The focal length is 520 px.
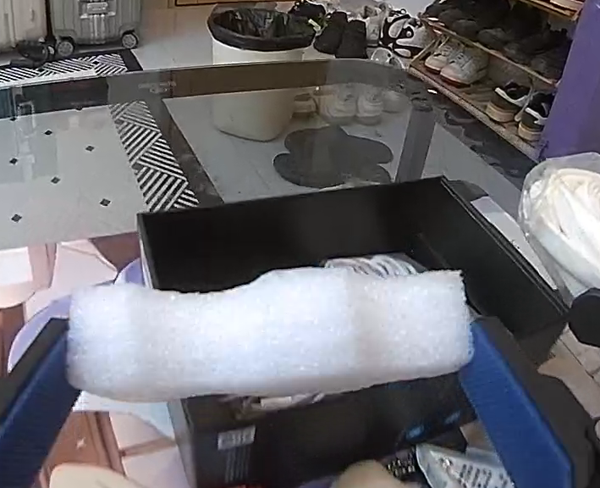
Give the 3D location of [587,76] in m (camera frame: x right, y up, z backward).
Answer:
(0.810, 0.439, -1.234)

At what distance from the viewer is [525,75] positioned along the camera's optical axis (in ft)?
5.20

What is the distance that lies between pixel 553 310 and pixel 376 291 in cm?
15.6

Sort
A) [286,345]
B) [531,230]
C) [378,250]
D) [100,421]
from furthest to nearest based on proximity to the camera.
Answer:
[378,250] → [100,421] → [531,230] → [286,345]

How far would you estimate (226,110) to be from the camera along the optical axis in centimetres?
52.5

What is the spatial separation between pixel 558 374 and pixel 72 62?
175.6 cm

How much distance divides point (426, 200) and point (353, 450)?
154 mm

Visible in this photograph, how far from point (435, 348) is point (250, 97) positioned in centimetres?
48.9

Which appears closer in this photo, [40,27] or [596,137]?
[596,137]

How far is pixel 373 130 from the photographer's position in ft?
1.77

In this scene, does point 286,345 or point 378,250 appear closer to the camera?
point 286,345

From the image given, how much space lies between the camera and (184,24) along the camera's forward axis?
2.02 m

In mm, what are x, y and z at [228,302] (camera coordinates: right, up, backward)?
(-15, -12, -107)

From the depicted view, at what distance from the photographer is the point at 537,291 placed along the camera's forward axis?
0.23m

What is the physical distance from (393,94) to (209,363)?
21.82 inches

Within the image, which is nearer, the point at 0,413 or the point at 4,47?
the point at 0,413

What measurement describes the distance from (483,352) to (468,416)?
0.16m

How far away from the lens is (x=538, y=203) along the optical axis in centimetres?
16.0

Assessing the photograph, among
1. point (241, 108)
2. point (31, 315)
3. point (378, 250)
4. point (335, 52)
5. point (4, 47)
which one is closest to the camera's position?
point (31, 315)

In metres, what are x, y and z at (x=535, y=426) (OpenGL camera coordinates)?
(0.041, -0.033, -0.081)

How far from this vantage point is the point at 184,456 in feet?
0.63

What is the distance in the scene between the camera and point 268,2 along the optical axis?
2370mm

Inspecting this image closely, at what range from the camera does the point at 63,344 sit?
3.94 inches
